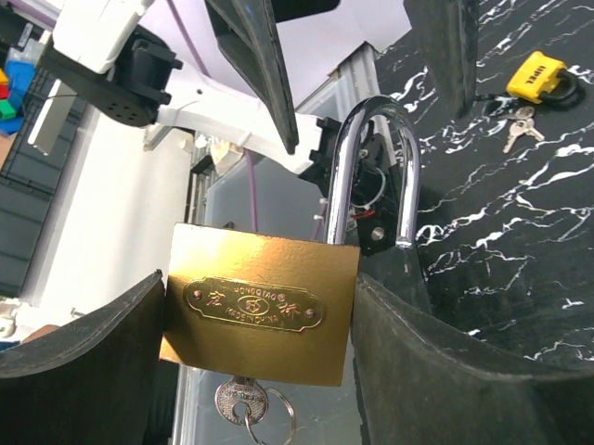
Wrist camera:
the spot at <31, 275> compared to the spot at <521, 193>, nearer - the spot at <521, 193>
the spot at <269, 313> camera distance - 13.5 centimetres
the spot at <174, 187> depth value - 291.1 centimetres
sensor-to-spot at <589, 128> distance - 43.0 centimetres
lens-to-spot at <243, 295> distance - 13.5 centimetres
